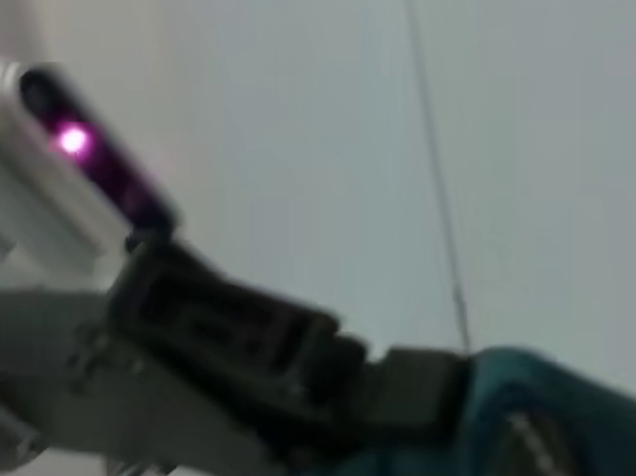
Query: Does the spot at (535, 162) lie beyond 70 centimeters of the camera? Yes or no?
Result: No.
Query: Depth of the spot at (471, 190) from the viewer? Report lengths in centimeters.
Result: About 56.9 centimeters.
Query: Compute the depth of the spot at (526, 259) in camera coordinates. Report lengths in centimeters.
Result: About 55.0 centimeters.
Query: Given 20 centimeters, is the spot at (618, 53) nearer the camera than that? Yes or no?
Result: No.
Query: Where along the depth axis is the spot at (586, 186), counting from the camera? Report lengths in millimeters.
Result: About 499 millimeters.
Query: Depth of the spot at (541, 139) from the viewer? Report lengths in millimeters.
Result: About 515 millimeters.
